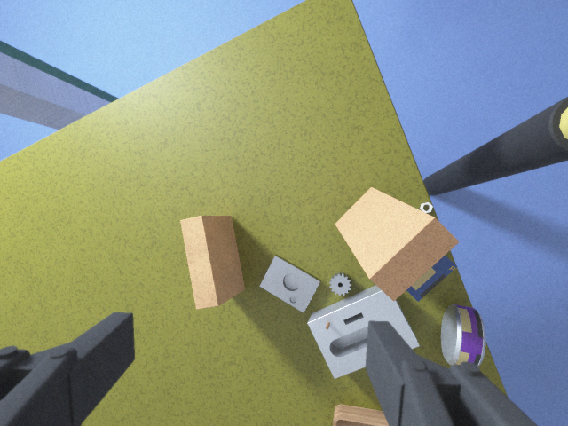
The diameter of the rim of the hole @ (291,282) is 0.032 metres.
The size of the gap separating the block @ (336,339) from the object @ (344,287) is 0.010 metres.
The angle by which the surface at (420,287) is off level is 0°.
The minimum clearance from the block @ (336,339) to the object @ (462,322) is 0.038 metres.
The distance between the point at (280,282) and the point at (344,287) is 0.114 metres.
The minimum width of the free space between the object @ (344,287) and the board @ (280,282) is 0.016 metres.
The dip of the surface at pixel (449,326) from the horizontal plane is 90°.
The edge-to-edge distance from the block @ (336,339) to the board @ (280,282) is 0.013 metres.
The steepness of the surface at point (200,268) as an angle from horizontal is 0°.
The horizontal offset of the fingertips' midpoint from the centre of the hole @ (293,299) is 0.122 metres.
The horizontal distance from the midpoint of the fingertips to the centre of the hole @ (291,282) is 0.100 metres.
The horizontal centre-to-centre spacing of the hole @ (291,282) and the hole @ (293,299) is 0.031 metres.
